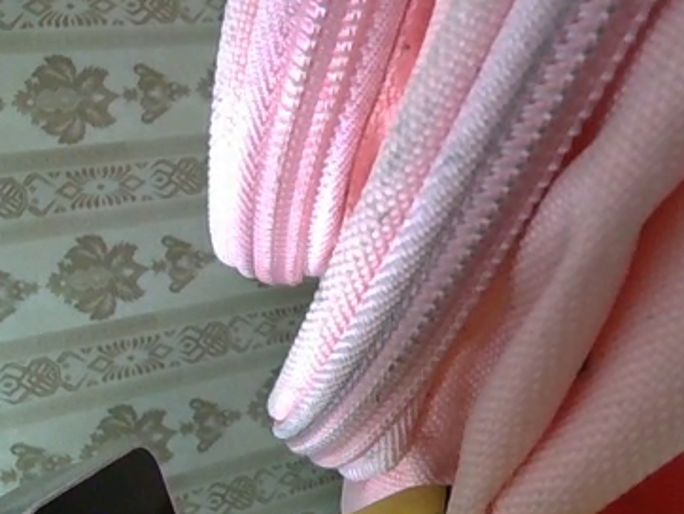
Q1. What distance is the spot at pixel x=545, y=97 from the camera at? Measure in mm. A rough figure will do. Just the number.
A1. 64

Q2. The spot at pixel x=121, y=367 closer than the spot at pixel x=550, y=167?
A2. No.

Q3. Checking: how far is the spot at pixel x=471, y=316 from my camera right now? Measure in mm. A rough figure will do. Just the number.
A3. 74

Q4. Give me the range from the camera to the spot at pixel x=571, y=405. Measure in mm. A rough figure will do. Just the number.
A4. 68

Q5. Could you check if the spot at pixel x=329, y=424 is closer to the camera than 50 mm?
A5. No.

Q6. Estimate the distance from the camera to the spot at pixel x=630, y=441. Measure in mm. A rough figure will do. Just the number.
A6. 64

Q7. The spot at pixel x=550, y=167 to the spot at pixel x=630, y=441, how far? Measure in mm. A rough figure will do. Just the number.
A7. 26

